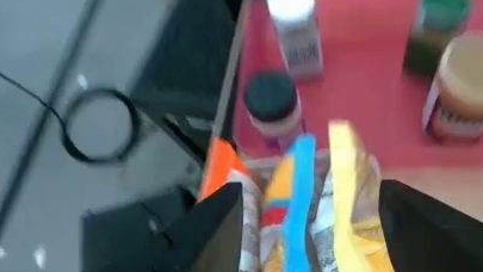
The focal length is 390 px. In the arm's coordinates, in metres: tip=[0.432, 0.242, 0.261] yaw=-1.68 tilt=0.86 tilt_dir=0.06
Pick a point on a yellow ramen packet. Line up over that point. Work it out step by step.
Yellow ramen packet: at (355, 235)
Going straight down, the gripper lands at: (336, 264)
Offset right in the image: about 0.012 m
Offset up in the image: about 0.015 m
Image right, in the arm's axes = (cos(yaw), sin(yaw)) = (cos(-1.68), sin(-1.68)) = (-0.109, -0.994)
Image up, in the arm's axes = (-sin(yaw), cos(yaw)) = (0.994, -0.109)
Move = offset right * image right + offset up * image up = 0.012 * (-0.109, -0.994) + 0.015 * (0.994, -0.109) = (0.014, -0.014) m
Goal = tip + move = (0.432, 0.242) + (0.014, -0.014) = (0.446, 0.228) m
Length of the move = sqrt(0.014^2 + (-0.014)^2) = 0.01980 m
Lined up before moving (within 0.02 m)? 0.01980 < 0.02, so yes
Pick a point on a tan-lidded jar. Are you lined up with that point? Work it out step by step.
Tan-lidded jar: at (471, 86)
Going straight down, the gripper lands at: (336, 264)
Offset right in the image: about 0.107 m
Offset up in the image: about 0.124 m
Image right, in the arm's axes = (cos(yaw), sin(yaw)) = (cos(-1.68), sin(-1.68)) = (-0.109, -0.994)
Image up, in the arm's axes = (-sin(yaw), cos(yaw)) = (0.994, -0.109)
Move = offset right * image right + offset up * image up = 0.107 * (-0.109, -0.994) + 0.124 * (0.994, -0.109) = (0.112, -0.120) m
Goal = tip + move = (0.432, 0.242) + (0.112, -0.120) = (0.544, 0.122) m
Length of the move = sqrt(0.112^2 + (-0.120)^2) = 0.164 m
Lined up (within 0.02 m)? 0.164 >= 0.02, so no
